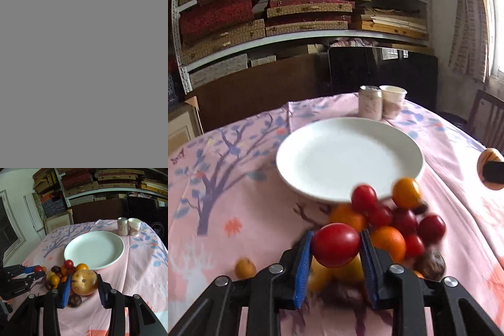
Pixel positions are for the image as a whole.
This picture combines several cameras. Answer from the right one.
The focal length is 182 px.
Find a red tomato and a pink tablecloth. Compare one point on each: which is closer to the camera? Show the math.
Red tomato: at (336, 244), depth ~ 10.3 cm
Pink tablecloth: at (220, 209), depth ~ 25.9 cm
Comparison: 10.3 < 25.9
Closer to the camera: red tomato
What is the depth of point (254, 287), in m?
0.063
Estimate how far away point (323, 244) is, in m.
0.103
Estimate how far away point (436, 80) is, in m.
1.146
